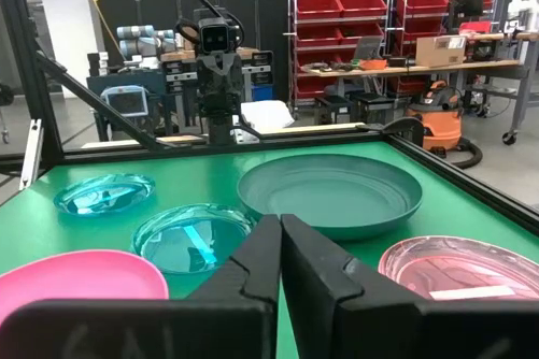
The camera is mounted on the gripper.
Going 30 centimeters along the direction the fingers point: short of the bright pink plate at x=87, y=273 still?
no
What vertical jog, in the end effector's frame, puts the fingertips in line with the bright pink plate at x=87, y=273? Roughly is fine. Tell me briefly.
The gripper should go 18 centimeters down.
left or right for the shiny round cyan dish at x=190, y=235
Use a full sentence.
Compared with the jaws, the shiny round cyan dish at x=190, y=235 is off to the left.
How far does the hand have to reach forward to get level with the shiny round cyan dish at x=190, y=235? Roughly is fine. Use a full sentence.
The along-axis distance from the fingertips to the shiny round cyan dish at x=190, y=235 works out to 29 centimeters.
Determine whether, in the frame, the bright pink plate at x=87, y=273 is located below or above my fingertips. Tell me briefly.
The bright pink plate at x=87, y=273 appears below the fingertips in the frame.
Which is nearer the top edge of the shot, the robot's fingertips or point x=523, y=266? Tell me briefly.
The robot's fingertips are closer to the top edge than point x=523, y=266.
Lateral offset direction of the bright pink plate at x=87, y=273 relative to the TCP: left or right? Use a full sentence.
From the hand's current position, the bright pink plate at x=87, y=273 is to the left.
